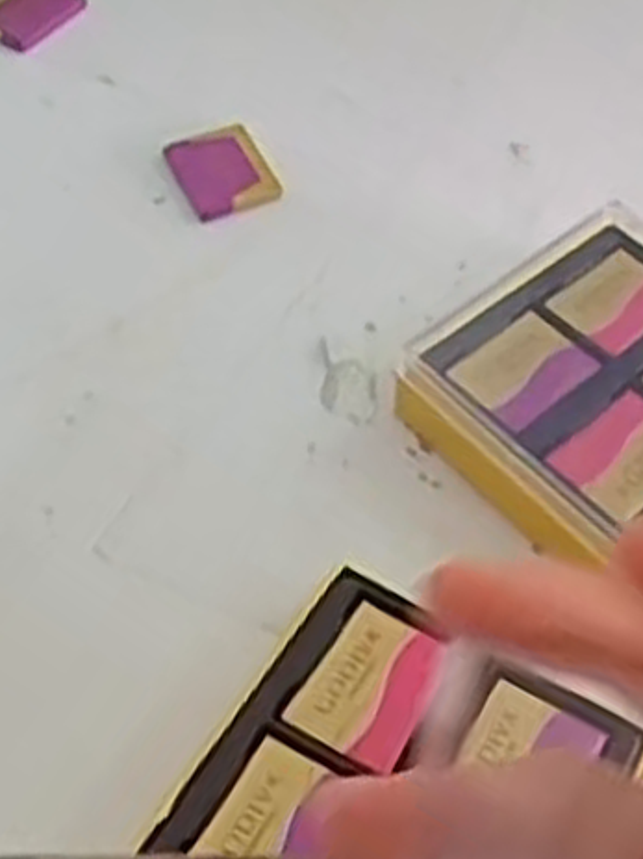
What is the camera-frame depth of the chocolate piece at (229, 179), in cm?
47.8
